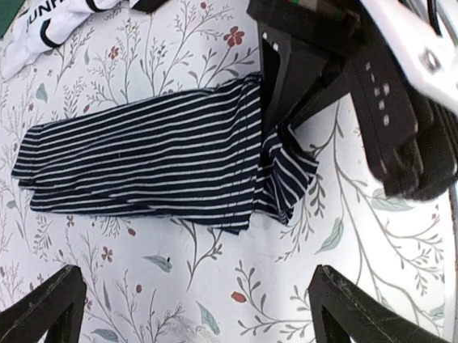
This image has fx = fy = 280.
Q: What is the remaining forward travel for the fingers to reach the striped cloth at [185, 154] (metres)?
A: 0.112 m
